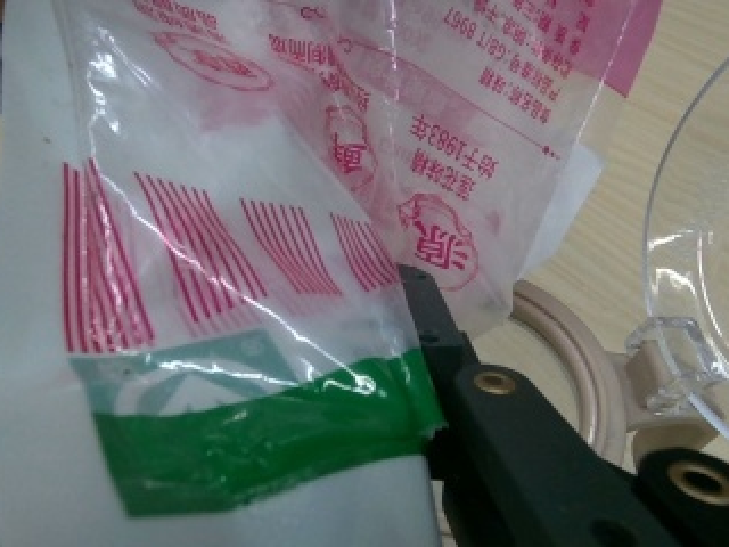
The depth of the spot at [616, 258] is 0.261 m.
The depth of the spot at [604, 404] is 0.101 m.
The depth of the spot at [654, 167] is 0.301 m.
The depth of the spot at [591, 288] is 0.251 m.
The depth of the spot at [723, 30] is 0.385 m.
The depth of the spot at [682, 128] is 0.111 m.
